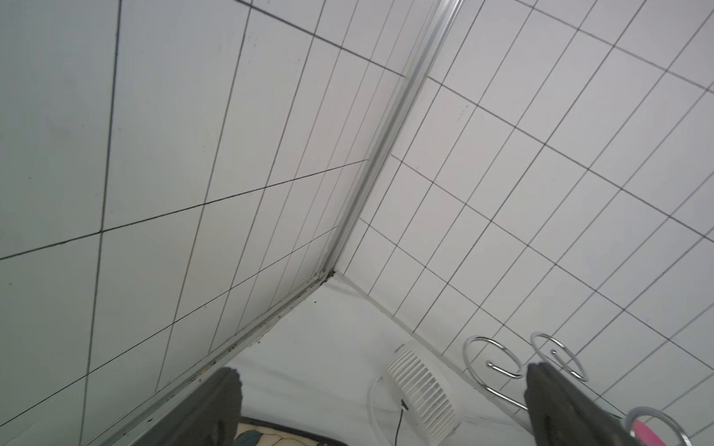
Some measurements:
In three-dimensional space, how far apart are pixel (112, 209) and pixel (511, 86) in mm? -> 567 mm
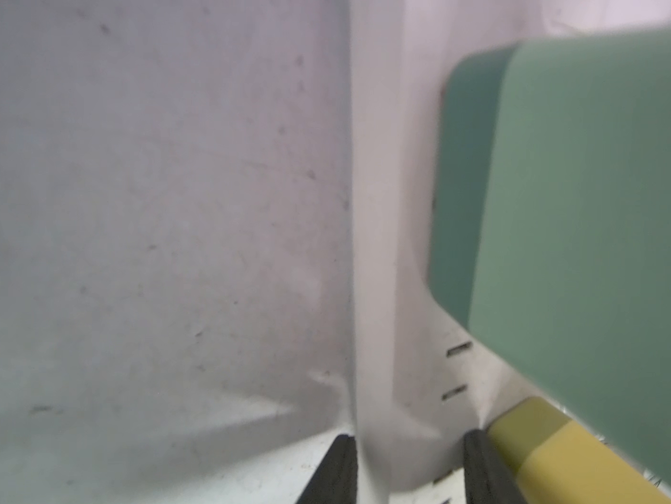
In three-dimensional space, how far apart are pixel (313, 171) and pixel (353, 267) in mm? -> 23 mm
